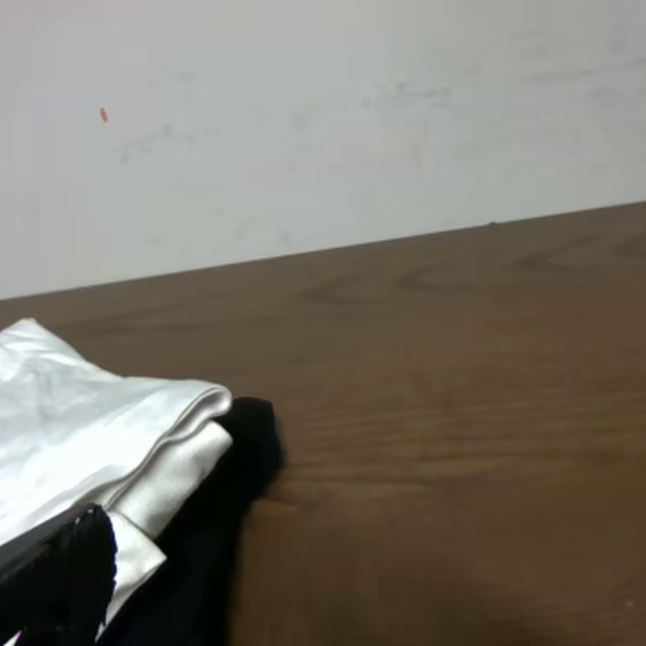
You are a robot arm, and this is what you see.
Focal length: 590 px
the black garment at [173, 612] left or right of hand: Left.
the black garment at [173, 612] vertical displacement from TCP boresight, wrist camera: 13.4 centimeters down.
the black garment at [173, 612] forward offset from the gripper tips along the gripper's pointing direction: 8.6 centimeters.
